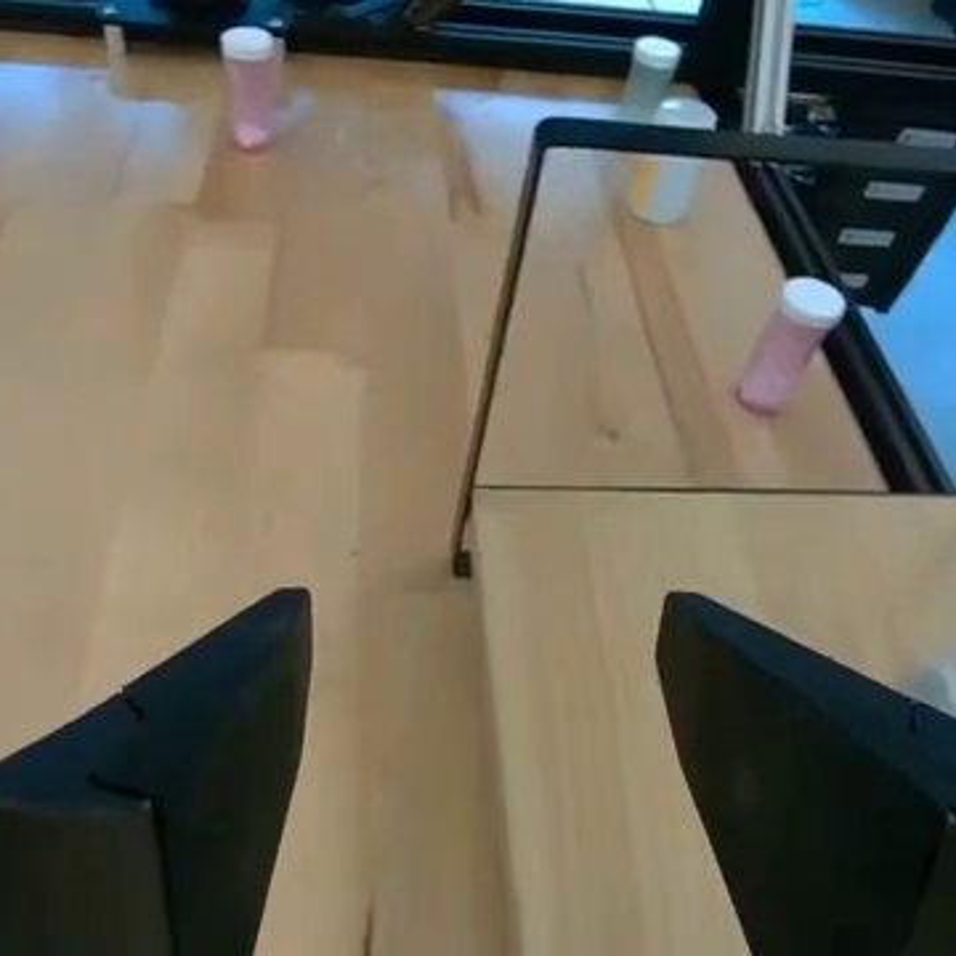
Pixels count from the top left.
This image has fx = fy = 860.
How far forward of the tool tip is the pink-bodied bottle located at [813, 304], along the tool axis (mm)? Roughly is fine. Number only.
271
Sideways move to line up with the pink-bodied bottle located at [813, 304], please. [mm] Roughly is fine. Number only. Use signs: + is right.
159
